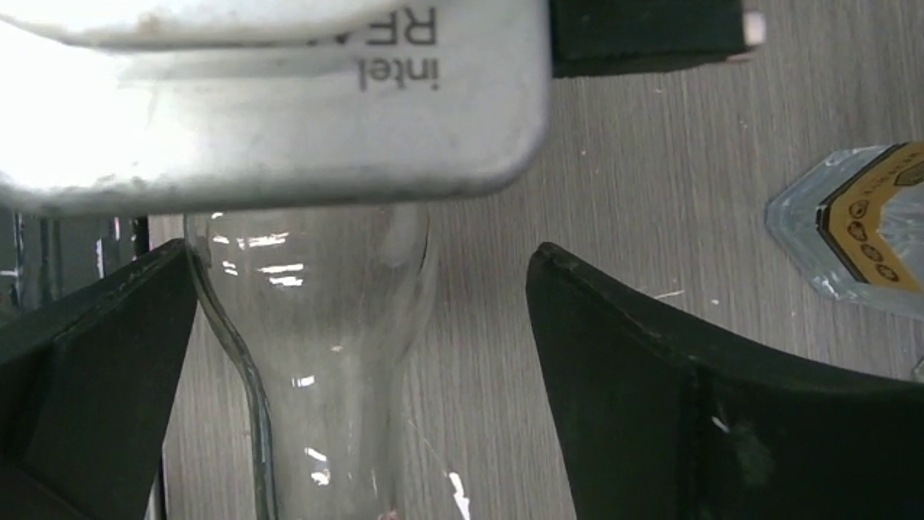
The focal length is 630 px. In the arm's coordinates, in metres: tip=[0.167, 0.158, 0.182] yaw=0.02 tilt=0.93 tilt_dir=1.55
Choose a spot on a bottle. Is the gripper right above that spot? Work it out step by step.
Bottle: at (878, 223)
Going straight down, the gripper lands at: (347, 233)
Offset right in the picture ≈ 0.212 m
Offset up in the picture ≈ 0.005 m
Picture right, in the arm's axes = (cos(yaw), sin(yaw)) = (cos(0.02), sin(0.02)) = (1.000, 0.020)
Picture up, in the arm's axes = (-sin(yaw), cos(yaw)) = (-0.020, 1.000)
Move = offset right * picture right + offset up * picture up = 0.212 * (1.000, 0.020) + 0.005 * (-0.020, 1.000) = (0.212, 0.009) m
New position = tip + move = (0.167, 0.158) + (0.212, 0.009) = (0.379, 0.167) m
Distance to move = sqrt(0.212^2 + 0.009^2) = 0.212 m
Lined up (within 0.02 m)? 0.212 >= 0.02, so no
